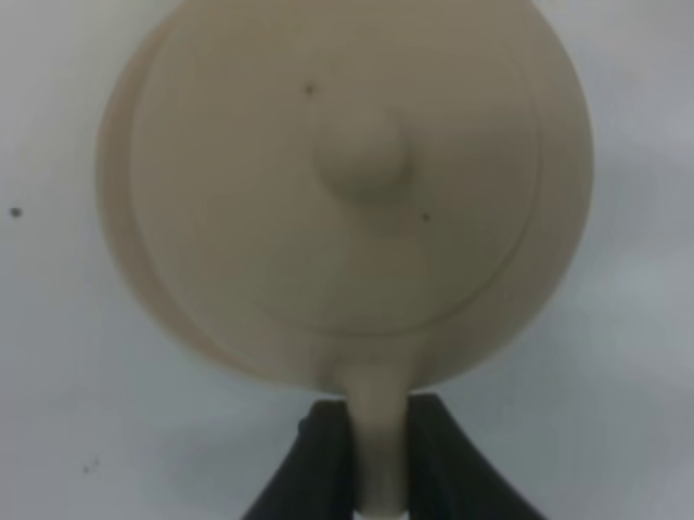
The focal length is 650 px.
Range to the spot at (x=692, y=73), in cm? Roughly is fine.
20 cm or so.
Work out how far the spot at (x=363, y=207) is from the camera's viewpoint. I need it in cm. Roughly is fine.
Roughly 15 cm.
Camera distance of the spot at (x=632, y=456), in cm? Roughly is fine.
Its depth is about 21 cm.
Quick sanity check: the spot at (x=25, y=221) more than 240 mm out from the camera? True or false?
false
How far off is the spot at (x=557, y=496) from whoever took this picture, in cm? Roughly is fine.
It's roughly 21 cm from the lens.
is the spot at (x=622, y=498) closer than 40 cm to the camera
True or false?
true
